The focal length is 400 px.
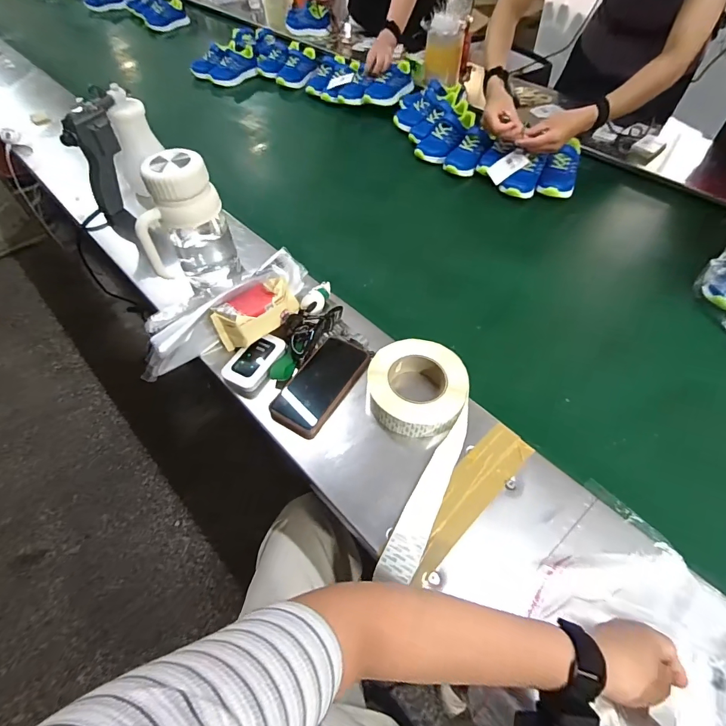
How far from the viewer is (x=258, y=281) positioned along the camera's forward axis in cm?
64.9

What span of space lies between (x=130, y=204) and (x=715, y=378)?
3.815 feet

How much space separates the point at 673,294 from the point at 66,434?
165.5cm

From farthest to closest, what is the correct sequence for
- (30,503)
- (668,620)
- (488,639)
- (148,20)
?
(148,20)
(30,503)
(668,620)
(488,639)

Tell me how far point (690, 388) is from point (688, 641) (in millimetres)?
419

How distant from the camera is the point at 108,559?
43.77 inches

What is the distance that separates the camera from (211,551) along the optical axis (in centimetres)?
111.8

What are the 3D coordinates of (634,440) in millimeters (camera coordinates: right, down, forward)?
(462, 132, 685)

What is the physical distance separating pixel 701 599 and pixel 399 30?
142.3 cm

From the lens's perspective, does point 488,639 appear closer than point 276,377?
Yes

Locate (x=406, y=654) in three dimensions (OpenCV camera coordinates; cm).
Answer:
(3.5, 23.3, 32.2)

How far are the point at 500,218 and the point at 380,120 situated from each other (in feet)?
1.705

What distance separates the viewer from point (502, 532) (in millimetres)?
476

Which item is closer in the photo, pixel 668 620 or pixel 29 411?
pixel 668 620

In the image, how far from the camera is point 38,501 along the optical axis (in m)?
1.178

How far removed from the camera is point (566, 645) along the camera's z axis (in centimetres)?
33.3

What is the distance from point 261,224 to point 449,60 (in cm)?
85.7

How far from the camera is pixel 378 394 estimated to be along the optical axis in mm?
545

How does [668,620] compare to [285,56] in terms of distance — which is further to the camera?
[285,56]

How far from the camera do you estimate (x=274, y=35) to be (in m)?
1.445

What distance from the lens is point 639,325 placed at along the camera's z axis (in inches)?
26.72

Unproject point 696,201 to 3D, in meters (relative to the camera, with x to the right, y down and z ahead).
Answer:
(0.788, -0.382, 0.951)

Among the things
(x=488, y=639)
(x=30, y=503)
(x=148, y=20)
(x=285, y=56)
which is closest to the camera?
(x=488, y=639)
